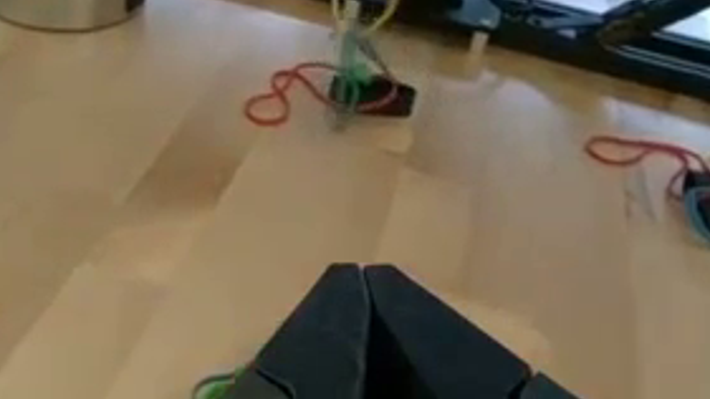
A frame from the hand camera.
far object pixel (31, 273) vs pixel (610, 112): pixel (610, 112)
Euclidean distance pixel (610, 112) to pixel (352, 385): 60.0 cm
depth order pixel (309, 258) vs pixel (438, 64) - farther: pixel (438, 64)
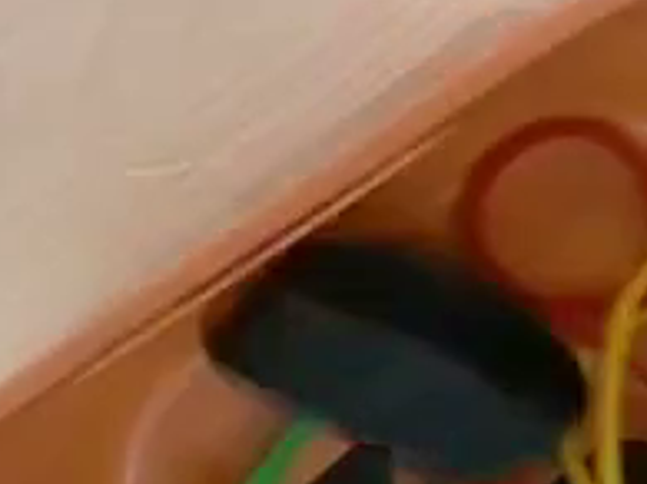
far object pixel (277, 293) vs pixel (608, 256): pixel (608, 256)
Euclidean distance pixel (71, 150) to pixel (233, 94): 2.7 cm
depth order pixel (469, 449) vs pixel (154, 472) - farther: pixel (154, 472)
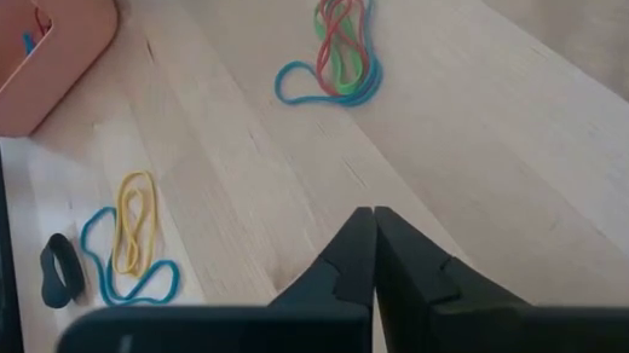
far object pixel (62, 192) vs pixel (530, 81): pixel (62, 192)
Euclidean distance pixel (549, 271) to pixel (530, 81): 8.7 cm
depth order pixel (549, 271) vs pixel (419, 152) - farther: pixel (419, 152)
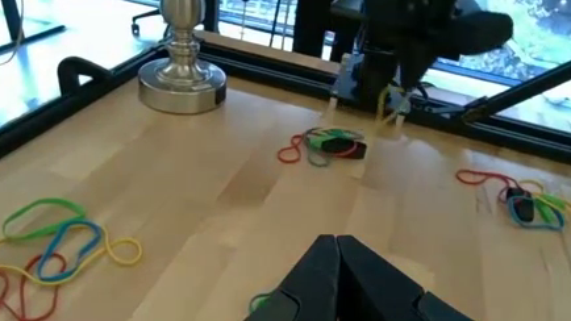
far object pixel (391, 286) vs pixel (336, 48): pixel (336, 48)
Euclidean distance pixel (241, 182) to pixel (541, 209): 36.3 cm
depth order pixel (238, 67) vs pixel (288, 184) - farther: pixel (238, 67)
